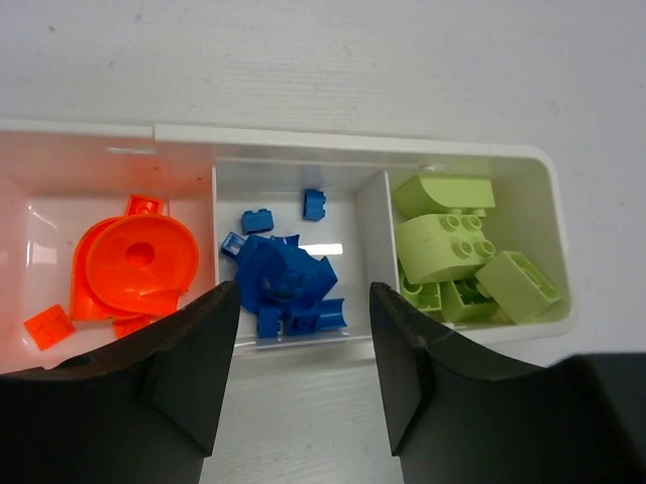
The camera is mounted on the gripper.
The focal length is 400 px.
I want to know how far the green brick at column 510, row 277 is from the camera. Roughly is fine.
about 19 cm
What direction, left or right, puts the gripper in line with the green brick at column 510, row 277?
right
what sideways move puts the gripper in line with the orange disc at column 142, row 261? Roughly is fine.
left 8 cm
